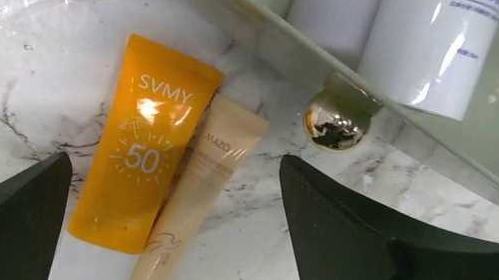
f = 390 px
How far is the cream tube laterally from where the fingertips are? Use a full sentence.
To be in line with the cream tube, the fingertips should slide 2.5 cm right.

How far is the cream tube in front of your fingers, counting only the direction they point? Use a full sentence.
The forward distance from the fingertips along the approach axis to the cream tube is 2.6 cm.

